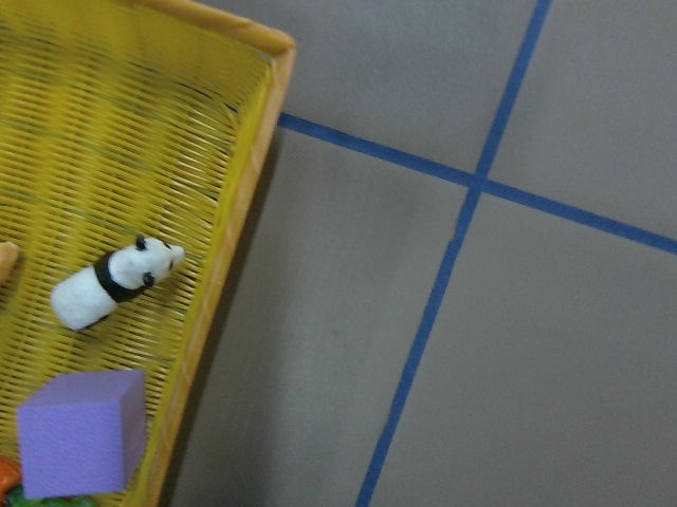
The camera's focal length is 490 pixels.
Query: Estimate how far the surface at 84,160 lies from the surface at 344,454 in the physical scene. (in inches) Answer in JSON.
Result: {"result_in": 11.3}
Query: What's the z-distance of the surface at 344,454 from the camera? (in inches) Answer in JSON.
Result: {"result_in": 14.8}
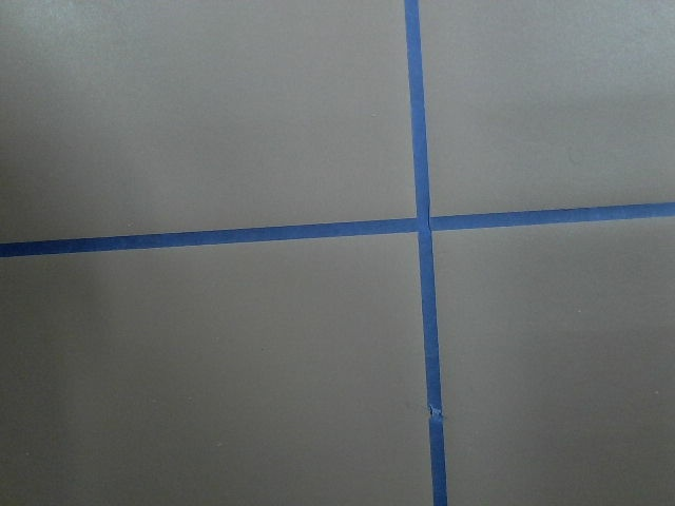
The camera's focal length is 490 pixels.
Query: Estimate how far the surface at 196,308 lies from the surface at 261,326 in the physical scene. (in inches) Answer in JSON.
Result: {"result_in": 1.9}
Query: What's the z-distance of the surface at 283,115 from the camera? (in inches) Answer in JSON.
Result: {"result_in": 13.7}
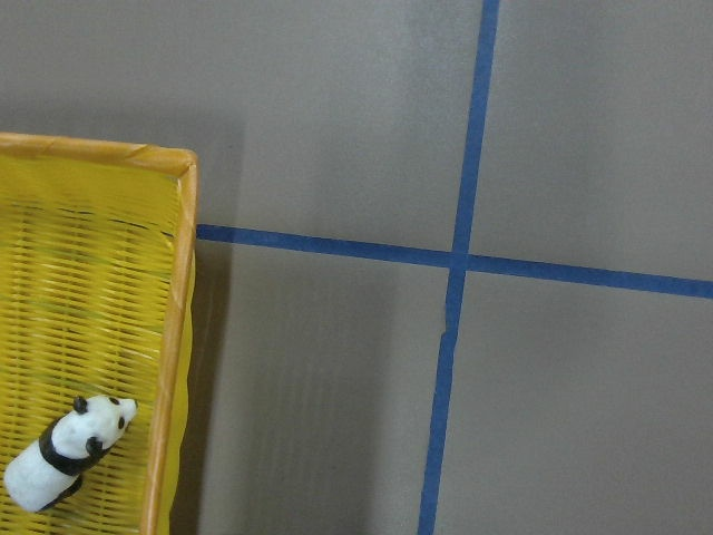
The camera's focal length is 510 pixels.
Query: Estimate how far the surface at 107,388 lies from the surface at 580,270 in the physical scene. (in inches) Answer in JSON.
Result: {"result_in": 12.1}
Query: What's the z-distance of the surface at 173,405 from the camera? (in inches) Answer in JSON.
Result: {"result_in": 10.6}
